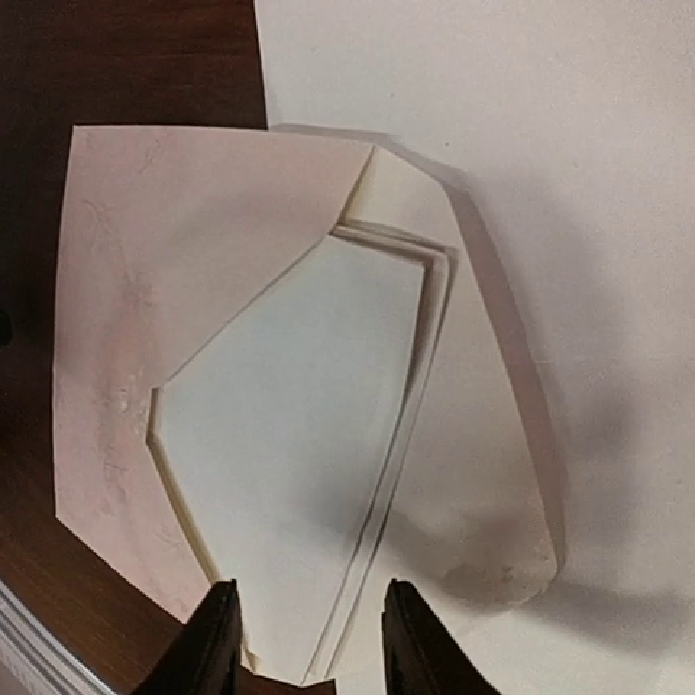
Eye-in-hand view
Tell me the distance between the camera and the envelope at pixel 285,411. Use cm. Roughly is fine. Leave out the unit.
12
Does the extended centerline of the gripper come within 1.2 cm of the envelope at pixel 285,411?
nope
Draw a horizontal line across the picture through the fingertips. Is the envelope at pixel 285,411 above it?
yep
